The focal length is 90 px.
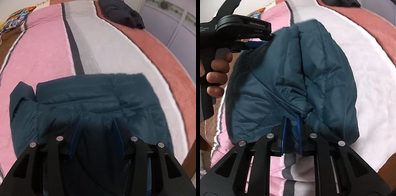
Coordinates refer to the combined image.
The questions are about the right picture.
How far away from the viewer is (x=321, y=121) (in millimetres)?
118

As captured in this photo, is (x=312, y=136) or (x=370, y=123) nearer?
(x=312, y=136)

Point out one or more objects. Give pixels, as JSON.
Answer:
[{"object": "jacket", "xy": [293, 72]}]

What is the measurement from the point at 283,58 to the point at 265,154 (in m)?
0.128

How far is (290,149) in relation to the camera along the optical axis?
4.24 inches

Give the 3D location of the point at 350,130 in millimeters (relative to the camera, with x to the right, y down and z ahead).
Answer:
(73, 45, 108)

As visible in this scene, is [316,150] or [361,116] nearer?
[316,150]

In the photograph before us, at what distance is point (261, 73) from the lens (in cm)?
14.6

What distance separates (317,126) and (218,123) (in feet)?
1.419

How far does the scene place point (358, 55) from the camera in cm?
19.0

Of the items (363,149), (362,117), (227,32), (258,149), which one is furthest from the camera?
(362,117)

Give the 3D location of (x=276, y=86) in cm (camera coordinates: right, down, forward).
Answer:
(-3.0, -1.6, 12.9)

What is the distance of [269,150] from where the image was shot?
2.55 inches

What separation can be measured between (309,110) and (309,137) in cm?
5.1

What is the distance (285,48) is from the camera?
0.136 metres

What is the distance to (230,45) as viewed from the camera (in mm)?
101

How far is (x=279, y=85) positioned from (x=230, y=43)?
0.359 feet

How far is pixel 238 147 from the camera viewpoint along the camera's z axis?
0.057 meters
